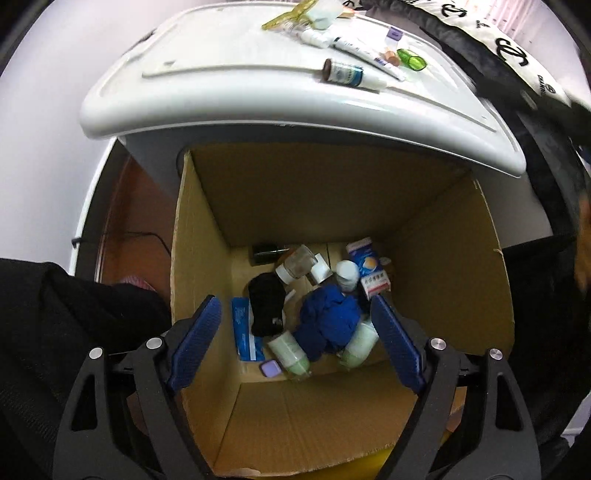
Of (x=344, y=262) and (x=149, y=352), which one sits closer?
(x=149, y=352)

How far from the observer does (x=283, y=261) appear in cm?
43.7

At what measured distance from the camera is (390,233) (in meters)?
0.463

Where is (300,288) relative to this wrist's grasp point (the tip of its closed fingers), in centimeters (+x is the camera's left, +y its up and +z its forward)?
(-0.8, -6.2, 31.8)

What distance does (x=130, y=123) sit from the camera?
5.35 inches

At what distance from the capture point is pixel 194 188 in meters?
0.204

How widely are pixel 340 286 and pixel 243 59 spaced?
40.2 centimetres

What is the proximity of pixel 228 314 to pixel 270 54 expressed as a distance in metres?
0.386

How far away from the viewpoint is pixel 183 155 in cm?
20.2

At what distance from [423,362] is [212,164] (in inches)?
8.89

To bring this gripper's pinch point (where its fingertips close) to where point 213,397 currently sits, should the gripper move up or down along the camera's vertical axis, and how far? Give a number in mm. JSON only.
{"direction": "down", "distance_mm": 128}

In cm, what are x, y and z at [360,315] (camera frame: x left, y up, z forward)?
(-12.5, -14.8, 41.5)

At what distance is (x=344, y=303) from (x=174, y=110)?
395mm

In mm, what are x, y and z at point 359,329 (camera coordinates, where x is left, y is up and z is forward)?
(-119, -169, 395)

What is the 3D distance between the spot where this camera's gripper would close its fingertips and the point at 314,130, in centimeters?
13.9

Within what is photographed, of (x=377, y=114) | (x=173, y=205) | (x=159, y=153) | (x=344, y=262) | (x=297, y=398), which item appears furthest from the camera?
(x=173, y=205)

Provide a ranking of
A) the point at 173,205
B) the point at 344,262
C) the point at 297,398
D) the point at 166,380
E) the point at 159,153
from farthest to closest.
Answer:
the point at 173,205, the point at 344,262, the point at 297,398, the point at 159,153, the point at 166,380

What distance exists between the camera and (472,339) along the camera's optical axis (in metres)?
0.231

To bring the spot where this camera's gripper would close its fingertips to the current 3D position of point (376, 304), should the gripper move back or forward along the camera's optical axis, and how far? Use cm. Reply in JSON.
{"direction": "back", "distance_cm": 2.7}

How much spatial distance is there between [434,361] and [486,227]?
265 mm

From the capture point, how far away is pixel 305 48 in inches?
7.87

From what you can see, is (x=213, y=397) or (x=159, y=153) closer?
(x=213, y=397)

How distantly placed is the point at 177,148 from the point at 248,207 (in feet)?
0.430

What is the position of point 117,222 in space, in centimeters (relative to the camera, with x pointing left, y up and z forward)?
(45.1, 4.6, 43.9)

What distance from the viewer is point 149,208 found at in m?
0.475

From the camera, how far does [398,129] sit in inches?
6.78

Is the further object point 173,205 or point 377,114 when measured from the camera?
point 173,205
